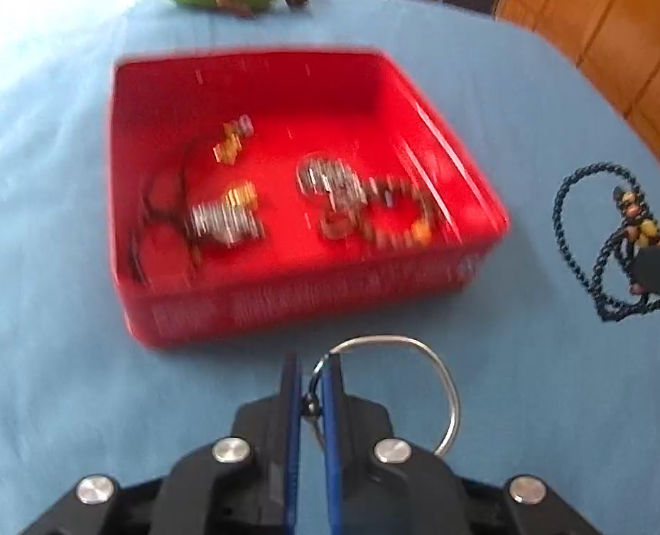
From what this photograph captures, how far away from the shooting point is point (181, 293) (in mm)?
217

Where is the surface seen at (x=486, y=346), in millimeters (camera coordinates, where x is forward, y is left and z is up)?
(312, -118, -60)

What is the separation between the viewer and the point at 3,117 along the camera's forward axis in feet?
1.102

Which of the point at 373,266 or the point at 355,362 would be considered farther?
the point at 355,362

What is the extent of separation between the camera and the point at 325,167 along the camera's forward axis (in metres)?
0.375

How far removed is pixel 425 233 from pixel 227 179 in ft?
0.551

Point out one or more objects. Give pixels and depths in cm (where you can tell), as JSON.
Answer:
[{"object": "thin silver bangle", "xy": [440, 372]}, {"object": "dark beaded necklace", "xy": [578, 237]}, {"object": "red plastic bin", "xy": [180, 81], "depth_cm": 35.3}]

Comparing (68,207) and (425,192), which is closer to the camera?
(68,207)

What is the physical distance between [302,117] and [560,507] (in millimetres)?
409

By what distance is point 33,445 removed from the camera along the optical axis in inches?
7.83

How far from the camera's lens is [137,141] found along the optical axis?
1.147 feet

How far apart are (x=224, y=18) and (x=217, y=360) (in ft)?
1.562

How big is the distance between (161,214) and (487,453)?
29.1 cm

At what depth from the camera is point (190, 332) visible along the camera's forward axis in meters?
0.250

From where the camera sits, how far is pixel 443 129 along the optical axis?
0.344 meters

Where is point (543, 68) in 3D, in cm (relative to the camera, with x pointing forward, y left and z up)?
(67.8, -39.7, 36.4)

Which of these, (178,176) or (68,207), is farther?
(178,176)

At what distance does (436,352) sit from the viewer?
299 millimetres
